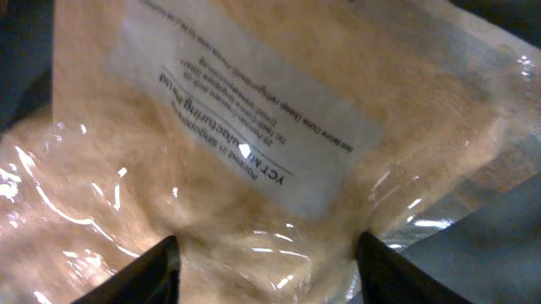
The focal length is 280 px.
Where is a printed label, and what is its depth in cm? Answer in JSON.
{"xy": [288, 134], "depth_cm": 7.1}
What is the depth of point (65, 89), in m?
0.083
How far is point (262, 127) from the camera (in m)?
0.071
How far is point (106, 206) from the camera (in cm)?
10.0
